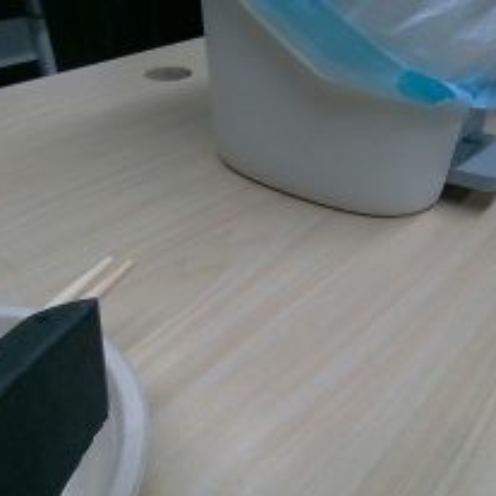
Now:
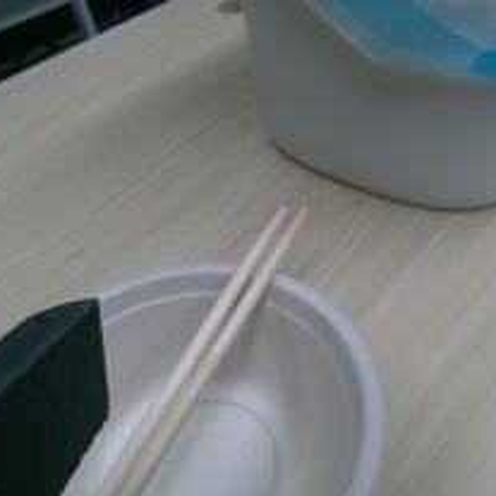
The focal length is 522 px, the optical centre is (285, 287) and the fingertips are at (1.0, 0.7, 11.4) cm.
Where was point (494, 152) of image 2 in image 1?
[412, 165]
